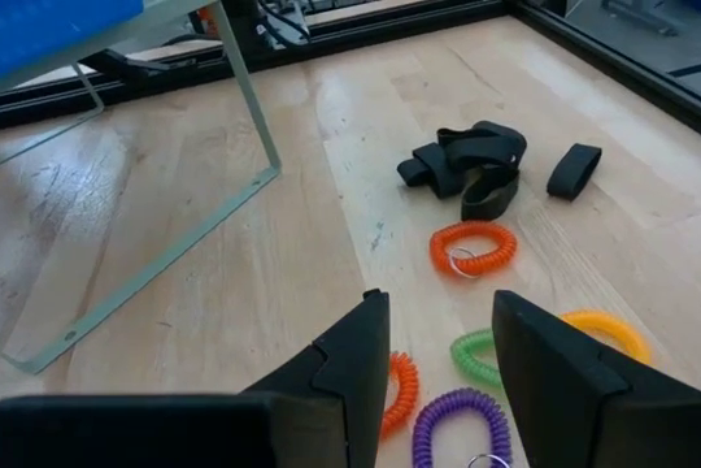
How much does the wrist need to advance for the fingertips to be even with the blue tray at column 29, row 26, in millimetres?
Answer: approximately 113 millimetres
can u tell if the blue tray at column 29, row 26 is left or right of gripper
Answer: left
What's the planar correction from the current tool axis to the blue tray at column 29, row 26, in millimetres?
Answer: 178 millimetres to the left, 79 millimetres up
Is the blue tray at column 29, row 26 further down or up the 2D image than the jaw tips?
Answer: up
